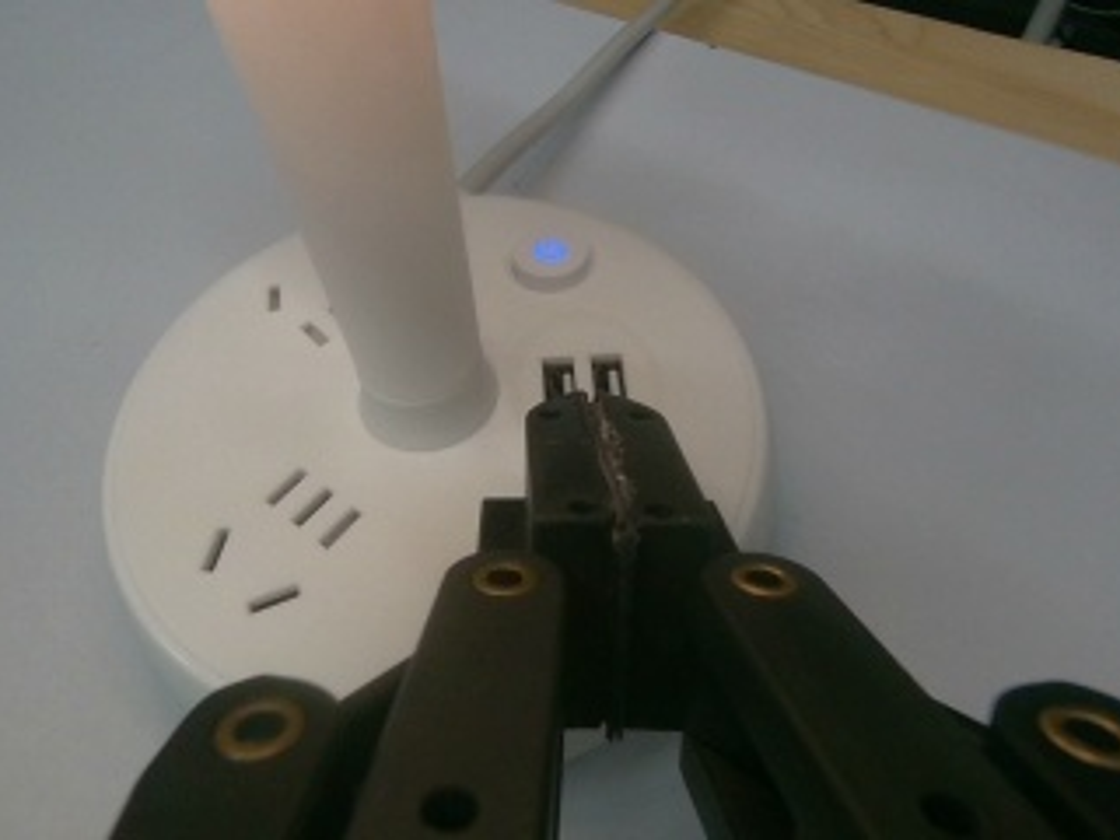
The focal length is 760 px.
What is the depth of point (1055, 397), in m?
0.162
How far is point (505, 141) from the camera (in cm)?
22.2
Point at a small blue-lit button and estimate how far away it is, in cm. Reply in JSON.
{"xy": [554, 253], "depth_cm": 15.2}
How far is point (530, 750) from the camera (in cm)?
5.2
